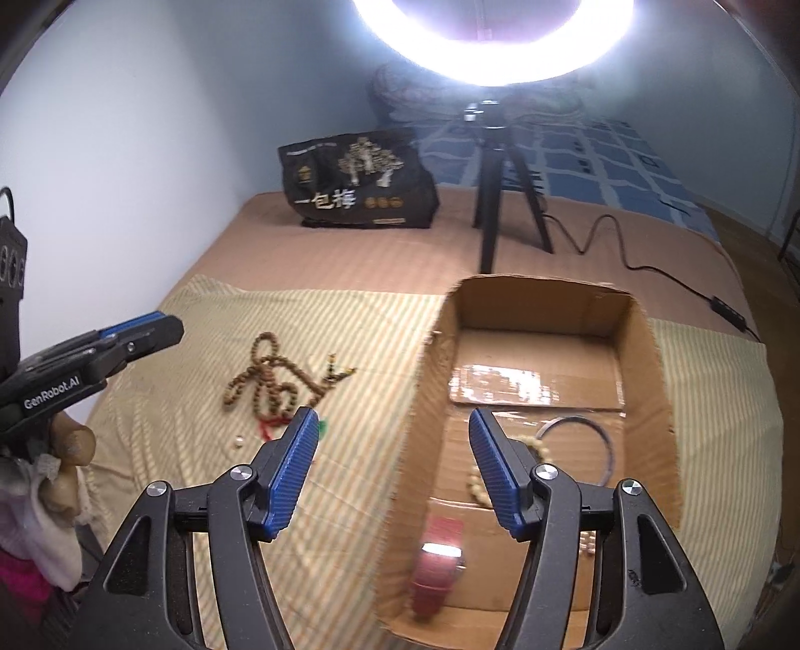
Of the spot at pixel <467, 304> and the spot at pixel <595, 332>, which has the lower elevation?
the spot at pixel <595, 332>
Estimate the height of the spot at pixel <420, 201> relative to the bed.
4.4 centimetres
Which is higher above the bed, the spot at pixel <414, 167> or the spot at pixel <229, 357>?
the spot at pixel <414, 167>
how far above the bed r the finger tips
11.5 centimetres
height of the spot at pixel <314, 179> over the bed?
8.3 centimetres
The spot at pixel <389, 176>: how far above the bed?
8.0 centimetres
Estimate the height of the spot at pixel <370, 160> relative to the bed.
10.3 centimetres
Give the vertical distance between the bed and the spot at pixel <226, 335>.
0.0 centimetres
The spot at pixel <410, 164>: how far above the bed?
9.6 centimetres
